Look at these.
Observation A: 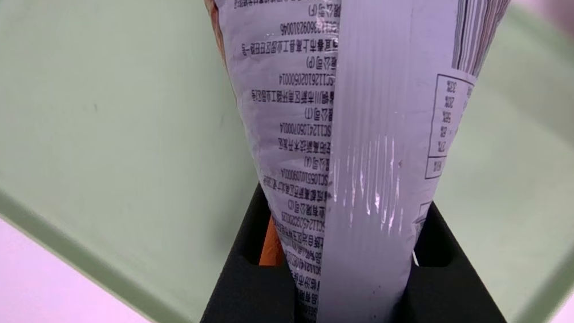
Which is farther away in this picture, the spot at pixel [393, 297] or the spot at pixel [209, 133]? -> The more distant is the spot at pixel [209, 133].
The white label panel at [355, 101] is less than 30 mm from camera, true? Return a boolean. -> False
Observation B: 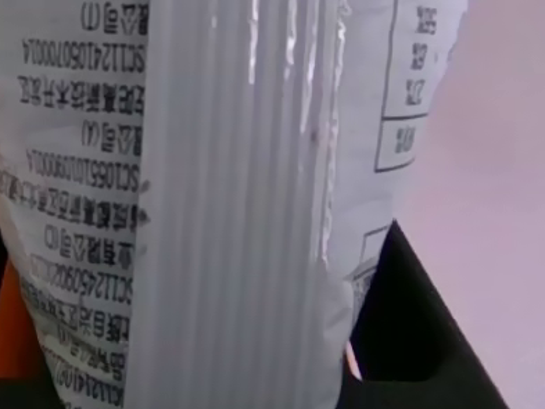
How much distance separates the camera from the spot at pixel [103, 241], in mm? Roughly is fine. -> Somewhere near 67 mm.
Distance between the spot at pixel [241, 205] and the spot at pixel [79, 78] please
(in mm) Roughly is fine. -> They're about 15 mm apart.
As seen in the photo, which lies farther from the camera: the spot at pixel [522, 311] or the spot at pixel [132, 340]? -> The spot at pixel [522, 311], it's more distant.
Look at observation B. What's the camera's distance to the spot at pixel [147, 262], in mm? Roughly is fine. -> It's roughly 67 mm from the lens.
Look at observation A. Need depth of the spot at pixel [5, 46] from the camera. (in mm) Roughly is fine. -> It's 235 mm away.
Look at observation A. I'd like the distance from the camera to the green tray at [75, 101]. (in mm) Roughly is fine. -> The depth is 232 mm.
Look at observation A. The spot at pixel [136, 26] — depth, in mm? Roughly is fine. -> 226 mm from the camera.
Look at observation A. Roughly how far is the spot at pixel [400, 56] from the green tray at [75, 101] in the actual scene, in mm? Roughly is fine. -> That's roughly 228 mm.
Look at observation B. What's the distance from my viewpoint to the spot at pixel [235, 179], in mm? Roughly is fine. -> The camera is 65 mm from the spot at pixel [235, 179].
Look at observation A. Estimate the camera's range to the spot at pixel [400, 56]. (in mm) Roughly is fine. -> I'd say 61 mm.
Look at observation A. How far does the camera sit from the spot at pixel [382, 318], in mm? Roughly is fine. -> Around 73 mm.
